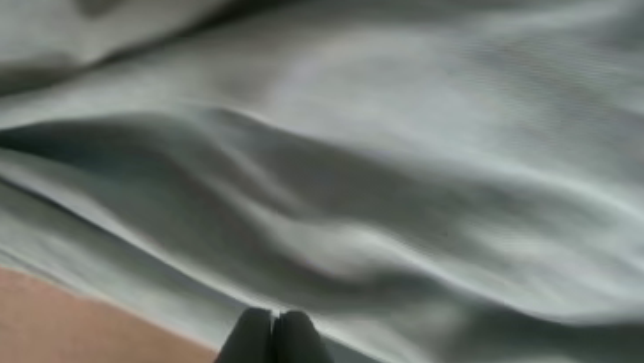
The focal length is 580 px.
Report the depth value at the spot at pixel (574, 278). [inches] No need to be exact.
approx. 5 inches
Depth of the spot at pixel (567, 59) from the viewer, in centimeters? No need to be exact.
approx. 12 centimeters
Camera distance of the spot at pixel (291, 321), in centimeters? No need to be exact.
approx. 9 centimeters
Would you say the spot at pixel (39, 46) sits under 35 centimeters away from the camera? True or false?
true
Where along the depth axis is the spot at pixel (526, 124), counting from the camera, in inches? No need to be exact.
approx. 5 inches
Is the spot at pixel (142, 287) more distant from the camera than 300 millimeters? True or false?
false
